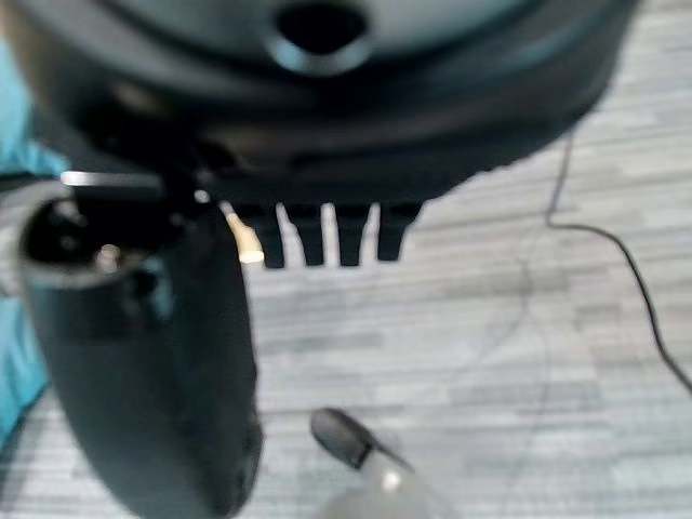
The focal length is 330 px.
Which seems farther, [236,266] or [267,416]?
[267,416]

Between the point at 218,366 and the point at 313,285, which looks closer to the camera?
the point at 218,366

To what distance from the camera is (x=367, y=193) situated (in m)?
0.07

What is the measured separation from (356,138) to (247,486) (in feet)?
0.40

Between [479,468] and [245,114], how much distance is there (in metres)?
0.63

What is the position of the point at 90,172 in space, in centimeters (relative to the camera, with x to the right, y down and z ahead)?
(-4.8, -1.8, 6.1)

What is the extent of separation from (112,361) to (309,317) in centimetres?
59.7

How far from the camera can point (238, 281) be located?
9.0 centimetres

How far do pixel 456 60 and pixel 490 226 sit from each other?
2.194 ft

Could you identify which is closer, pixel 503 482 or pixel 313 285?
pixel 503 482

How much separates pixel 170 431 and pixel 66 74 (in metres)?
0.07

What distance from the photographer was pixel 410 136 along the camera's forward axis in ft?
0.17

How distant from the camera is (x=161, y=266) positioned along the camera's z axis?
6.4cm

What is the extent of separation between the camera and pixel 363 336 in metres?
0.62

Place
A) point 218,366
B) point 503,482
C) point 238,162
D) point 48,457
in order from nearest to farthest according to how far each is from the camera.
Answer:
point 238,162 → point 218,366 → point 503,482 → point 48,457

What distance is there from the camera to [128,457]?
80 mm

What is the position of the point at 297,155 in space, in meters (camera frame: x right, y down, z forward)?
(-0.008, -0.019, 0.055)

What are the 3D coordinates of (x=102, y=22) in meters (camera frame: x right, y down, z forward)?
(-0.030, -0.030, 0.039)

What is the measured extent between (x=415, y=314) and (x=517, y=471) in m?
0.29

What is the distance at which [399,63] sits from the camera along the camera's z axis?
0.141 ft

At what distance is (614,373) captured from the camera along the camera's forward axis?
1.765ft

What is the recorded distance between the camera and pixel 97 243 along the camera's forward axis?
6.8 cm

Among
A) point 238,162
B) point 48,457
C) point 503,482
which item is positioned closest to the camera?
point 238,162
